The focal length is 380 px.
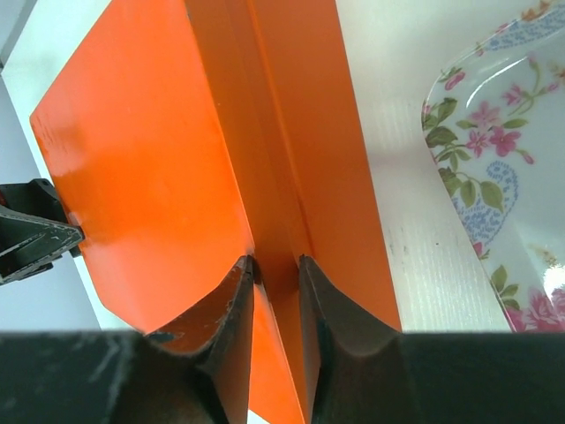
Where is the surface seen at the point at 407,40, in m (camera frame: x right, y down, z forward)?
(0.050, -0.068, 0.151)

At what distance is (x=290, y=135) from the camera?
0.150 meters

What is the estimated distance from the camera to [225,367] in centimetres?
6.4

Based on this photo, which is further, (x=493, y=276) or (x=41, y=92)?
(x=41, y=92)

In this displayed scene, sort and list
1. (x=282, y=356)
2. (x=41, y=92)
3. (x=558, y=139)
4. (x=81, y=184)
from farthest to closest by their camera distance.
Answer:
(x=41, y=92)
(x=81, y=184)
(x=282, y=356)
(x=558, y=139)

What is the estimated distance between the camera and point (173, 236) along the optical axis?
0.648ft

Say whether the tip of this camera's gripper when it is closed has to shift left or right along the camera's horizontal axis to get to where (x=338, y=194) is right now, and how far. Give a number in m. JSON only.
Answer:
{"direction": "right", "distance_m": 0.026}

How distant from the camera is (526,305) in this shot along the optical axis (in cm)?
14.1

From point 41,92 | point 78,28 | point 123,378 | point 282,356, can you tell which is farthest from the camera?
point 41,92

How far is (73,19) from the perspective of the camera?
37.0 cm

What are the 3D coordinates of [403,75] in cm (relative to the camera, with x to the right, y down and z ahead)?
(5.0, -5.6, 15.7)

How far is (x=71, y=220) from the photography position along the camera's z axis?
37.7 cm

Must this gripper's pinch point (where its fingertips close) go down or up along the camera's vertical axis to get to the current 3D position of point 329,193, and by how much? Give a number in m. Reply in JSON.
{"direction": "up", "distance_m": 0.027}

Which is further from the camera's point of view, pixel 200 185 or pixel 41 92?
pixel 41 92

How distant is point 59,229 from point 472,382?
0.388 metres

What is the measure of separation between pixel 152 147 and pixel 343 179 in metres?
0.092

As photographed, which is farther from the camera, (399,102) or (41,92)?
(41,92)

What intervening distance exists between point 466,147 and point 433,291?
0.240 ft

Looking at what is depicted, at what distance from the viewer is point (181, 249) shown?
0.195 metres

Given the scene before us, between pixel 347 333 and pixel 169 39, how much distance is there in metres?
0.122

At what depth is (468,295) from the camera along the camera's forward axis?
0.555ft

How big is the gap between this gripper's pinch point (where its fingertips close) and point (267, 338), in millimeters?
34

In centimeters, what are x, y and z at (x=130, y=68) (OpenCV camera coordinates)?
(-6.9, -6.5, 17.3)

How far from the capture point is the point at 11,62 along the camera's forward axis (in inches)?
23.67

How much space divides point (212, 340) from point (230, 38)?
103mm

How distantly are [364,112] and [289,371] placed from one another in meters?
0.118

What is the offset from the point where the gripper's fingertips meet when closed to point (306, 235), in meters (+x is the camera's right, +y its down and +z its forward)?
(0.011, -0.010, 0.008)
